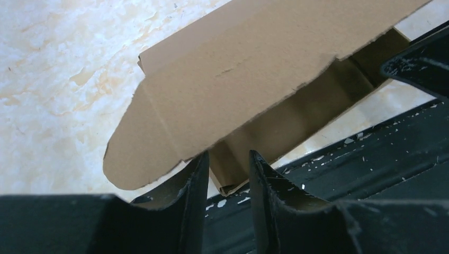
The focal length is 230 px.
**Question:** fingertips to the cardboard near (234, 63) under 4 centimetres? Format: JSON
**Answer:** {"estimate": false}

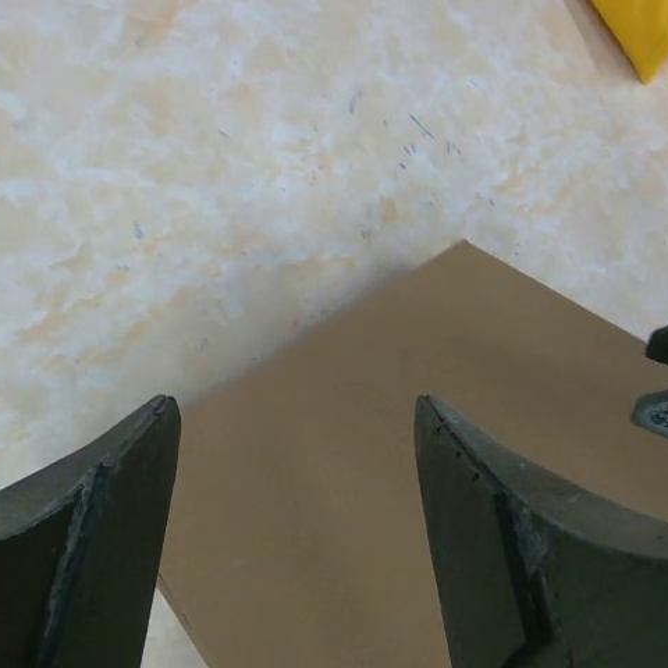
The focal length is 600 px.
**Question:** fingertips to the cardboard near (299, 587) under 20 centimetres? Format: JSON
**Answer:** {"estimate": true}

